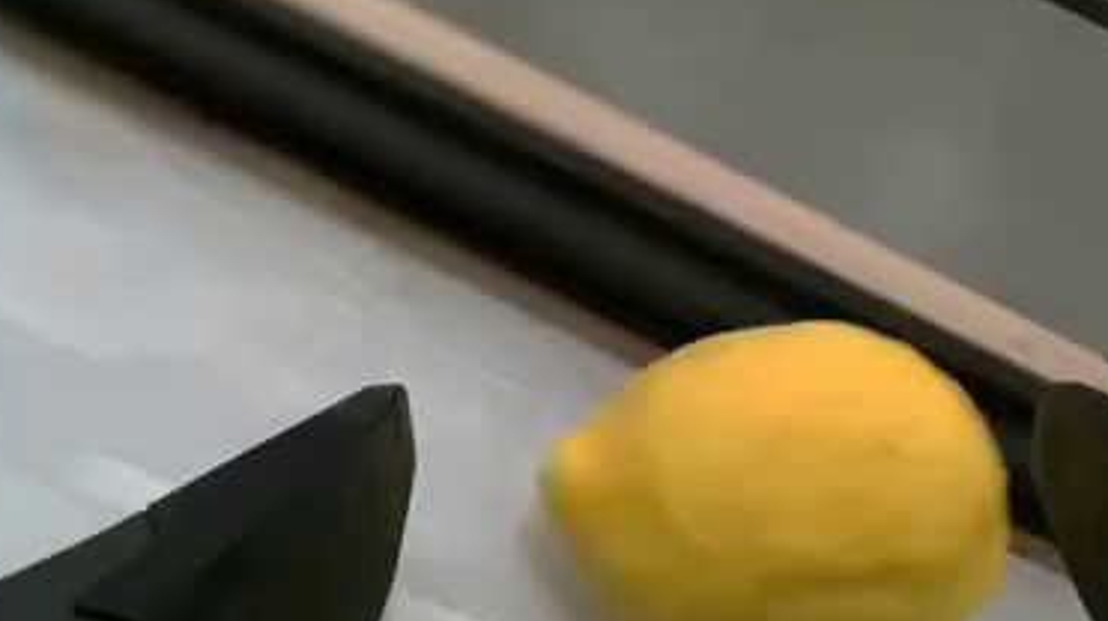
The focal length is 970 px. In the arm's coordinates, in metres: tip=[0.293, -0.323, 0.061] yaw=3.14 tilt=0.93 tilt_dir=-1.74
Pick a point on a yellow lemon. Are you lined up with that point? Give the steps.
Yellow lemon: at (780, 491)
Where the gripper would land if lowered vertically: (672, 508)
Gap right in the picture ~ 0.014 m
Gap up in the picture ~ 0.002 m
Picture right, in the arm's axes = (cos(yaw), sin(yaw)) = (cos(3.14), sin(3.14)) = (-1.000, 0.002)
Picture up, in the arm's axes = (-sin(yaw), cos(yaw)) = (-0.002, -1.000)
Move = gap right * picture right + gap up * picture up = 0.014 * (-1.000, 0.002) + 0.002 * (-0.002, -1.000) = (-0.014, -0.002) m
Target = tip + move = (0.293, -0.323) + (-0.014, -0.002) = (0.279, -0.325) m
Length of the move = sqrt((-0.014)**2 + (-0.002)**2) = 0.014 m
Lined up (within 0.02 m)? 0.014 < 0.02, so yes
